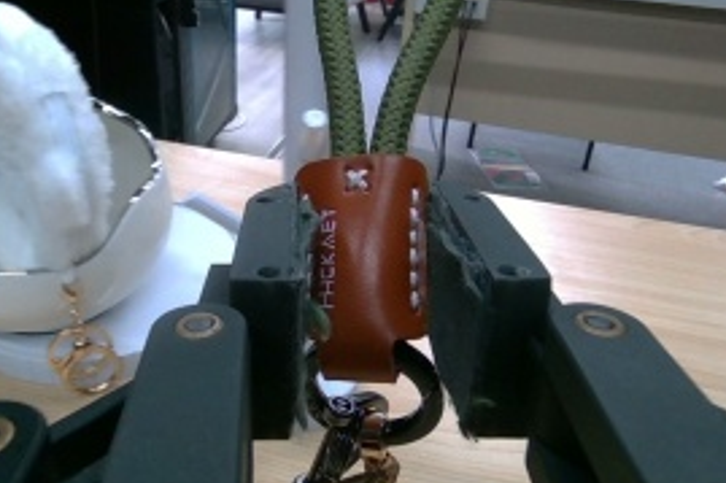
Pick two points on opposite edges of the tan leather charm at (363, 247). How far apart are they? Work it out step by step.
Real span: about 3.5 cm
Opposite edges: (363, 157), (363, 379)
Span in the image = 379 - 157 = 222 px
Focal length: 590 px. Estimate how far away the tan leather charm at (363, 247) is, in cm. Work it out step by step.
Distance = focal length * real span / span in the image = 590 * 3.5 / 222 = 9.3 cm
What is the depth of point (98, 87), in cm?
145.0
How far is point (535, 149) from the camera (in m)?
2.236
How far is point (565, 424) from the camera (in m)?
0.070
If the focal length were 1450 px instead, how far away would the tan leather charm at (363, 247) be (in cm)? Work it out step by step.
Distance = focal length * real span / span in the image = 1450 * 3.5 / 222 = 22.9 cm
